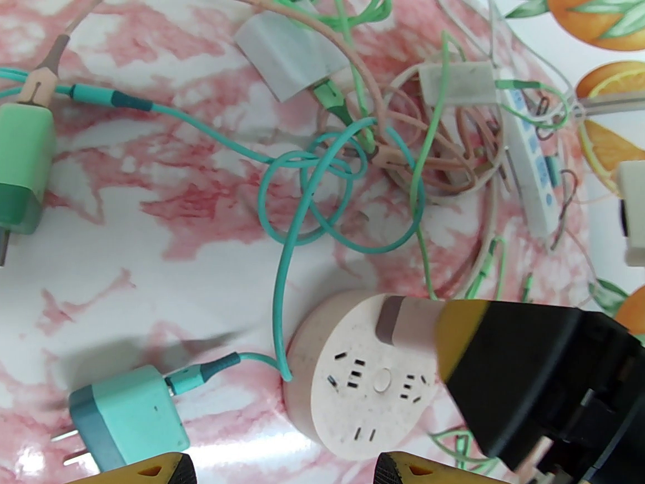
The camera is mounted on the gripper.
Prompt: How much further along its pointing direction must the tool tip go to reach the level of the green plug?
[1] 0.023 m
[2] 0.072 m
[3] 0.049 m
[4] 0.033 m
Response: 3

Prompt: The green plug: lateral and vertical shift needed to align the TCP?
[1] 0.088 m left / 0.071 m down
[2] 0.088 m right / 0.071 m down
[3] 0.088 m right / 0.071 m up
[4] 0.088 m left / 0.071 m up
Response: 4

